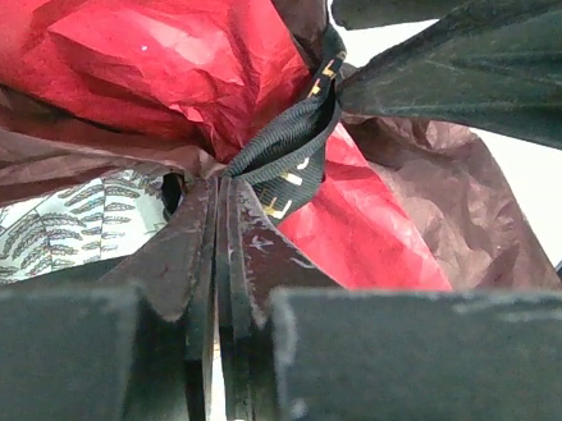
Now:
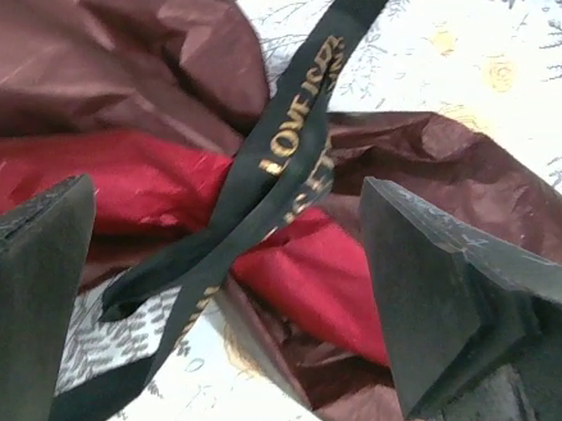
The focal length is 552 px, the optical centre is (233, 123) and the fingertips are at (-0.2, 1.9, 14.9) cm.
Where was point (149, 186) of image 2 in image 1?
[210, 62]
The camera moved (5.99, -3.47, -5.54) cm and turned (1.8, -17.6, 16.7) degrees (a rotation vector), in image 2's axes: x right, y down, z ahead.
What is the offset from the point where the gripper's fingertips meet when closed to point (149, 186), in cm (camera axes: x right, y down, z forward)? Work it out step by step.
Same point in image 1: (210, 62)
Lens distortion: small
With the camera's turn undone = (210, 62) rotated by (-1.8, 17.6, -16.7) degrees = (366, 62)
Parallax in x = 366 - 149 = 217 px
Pixels from centre = 366 - 233 = 133 px
Depth = (focal length × move right - pixels from centre × move ahead) / parallax = (552 × 5.99 - 133 × (-5.54)) / 217 = (3306.48 - (-736.82)) / 217 = 4043.3 / 217 = 18.6 cm
Right of the camera = (x - centre x) × depth / focal length = (149 - 233) × 18.6 / 552 = -2.8 cm
Down from the camera = (y - centre y) × depth / focal length = (186 - 123) × 18.6 / 552 = 2.1 cm
From the fingertips = (right, down, depth) - fingertips = (-2.8, 2.1, 18.6) - (-0.2, 1.9, 14.9) = (-2.6, 0.2, 3.7) cm
Between the fingers? no
